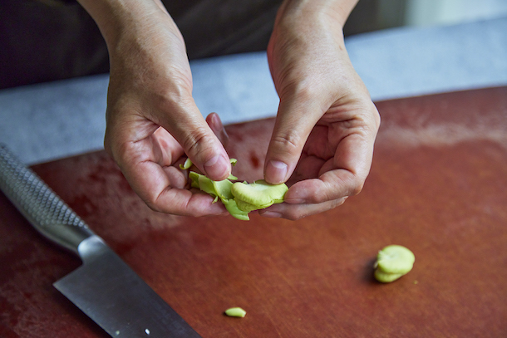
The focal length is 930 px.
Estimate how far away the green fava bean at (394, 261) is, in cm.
57.9
